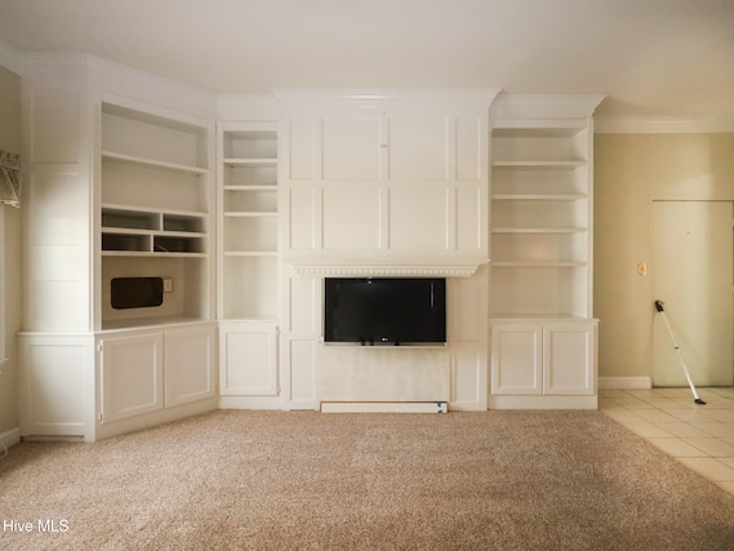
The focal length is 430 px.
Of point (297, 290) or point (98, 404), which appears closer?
point (98, 404)

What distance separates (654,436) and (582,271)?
153 centimetres

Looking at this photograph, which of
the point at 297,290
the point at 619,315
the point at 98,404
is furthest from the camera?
the point at 619,315

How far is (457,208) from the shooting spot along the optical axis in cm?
393

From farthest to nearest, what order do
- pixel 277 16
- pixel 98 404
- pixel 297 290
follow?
pixel 297 290, pixel 98 404, pixel 277 16

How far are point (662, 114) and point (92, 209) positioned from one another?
5400 millimetres

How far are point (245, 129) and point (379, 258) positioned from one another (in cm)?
176

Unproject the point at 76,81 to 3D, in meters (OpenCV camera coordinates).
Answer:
(-2.21, -1.48, 3.28)

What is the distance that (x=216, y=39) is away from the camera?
2984 millimetres

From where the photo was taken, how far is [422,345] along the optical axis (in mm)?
3830

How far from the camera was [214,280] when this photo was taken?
4005 millimetres

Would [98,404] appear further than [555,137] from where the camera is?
No

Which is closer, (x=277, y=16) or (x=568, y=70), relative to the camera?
(x=277, y=16)

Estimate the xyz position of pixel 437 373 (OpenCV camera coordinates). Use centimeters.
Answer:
(64, 89, 392)

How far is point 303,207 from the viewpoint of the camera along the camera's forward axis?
3919mm

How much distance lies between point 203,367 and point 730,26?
4684 mm

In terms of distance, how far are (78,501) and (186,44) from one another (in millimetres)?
2990

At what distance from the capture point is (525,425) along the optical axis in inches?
142

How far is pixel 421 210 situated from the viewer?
12.9 feet

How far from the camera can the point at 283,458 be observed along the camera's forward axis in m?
2.94

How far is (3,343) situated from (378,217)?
3016 mm

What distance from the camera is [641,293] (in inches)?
184

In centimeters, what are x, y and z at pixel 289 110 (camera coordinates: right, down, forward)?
(-70, -150, 391)
